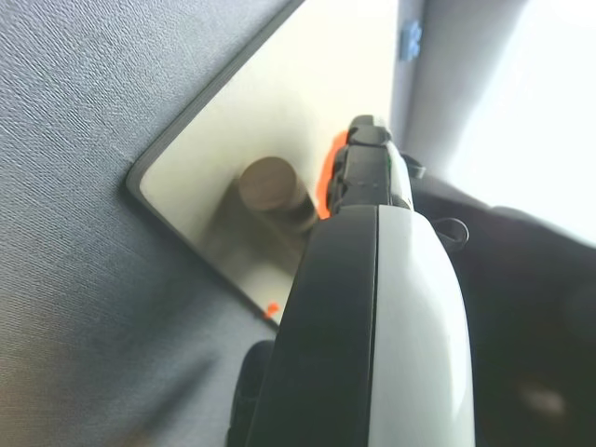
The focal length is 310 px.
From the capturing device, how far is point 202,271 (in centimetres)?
14.3

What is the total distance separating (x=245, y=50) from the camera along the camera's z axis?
116mm

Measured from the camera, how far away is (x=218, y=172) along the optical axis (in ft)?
0.40

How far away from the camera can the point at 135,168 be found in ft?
0.32

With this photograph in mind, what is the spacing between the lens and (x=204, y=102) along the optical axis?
4.25 inches

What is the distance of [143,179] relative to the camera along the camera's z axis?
0.10 metres
